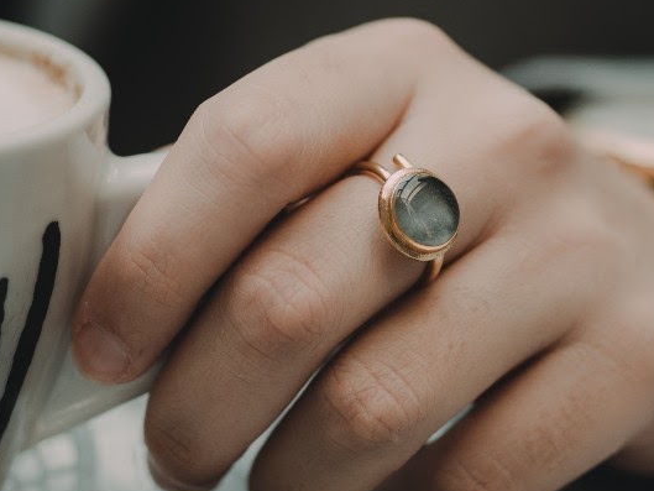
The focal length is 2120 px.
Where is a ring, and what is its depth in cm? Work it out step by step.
Position in the image: (416, 210)
Endpoints: (370, 160), (443, 266)
Size in the image = √((443 − 370)² + (266 − 160)²) = 129 px
Actual size ≈ 1.9 cm
Depth = focal length × actual size / size in the image = 2120 × 1.9 / 129 = 31.2 cm
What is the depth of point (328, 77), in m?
0.324
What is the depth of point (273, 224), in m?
0.322
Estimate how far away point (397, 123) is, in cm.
33.6
